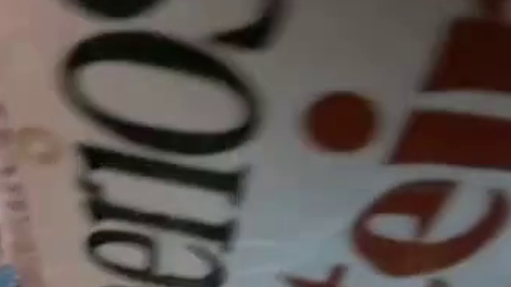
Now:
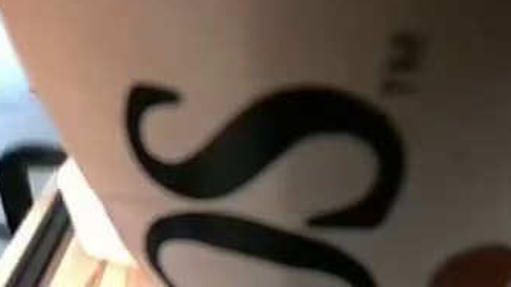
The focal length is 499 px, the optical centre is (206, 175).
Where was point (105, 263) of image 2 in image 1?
hidden
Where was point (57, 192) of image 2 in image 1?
hidden
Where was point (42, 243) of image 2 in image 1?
hidden
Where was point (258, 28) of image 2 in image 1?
out of view
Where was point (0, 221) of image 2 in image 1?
out of view
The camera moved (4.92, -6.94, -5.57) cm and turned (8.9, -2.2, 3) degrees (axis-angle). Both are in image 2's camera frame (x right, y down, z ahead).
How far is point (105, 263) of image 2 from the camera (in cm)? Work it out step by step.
Same point in image 1: hidden, so can't triangulate
Depth ≈ 44.3 cm
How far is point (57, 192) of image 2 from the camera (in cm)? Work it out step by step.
Same point in image 1: hidden, so can't triangulate
Depth ≈ 49.3 cm
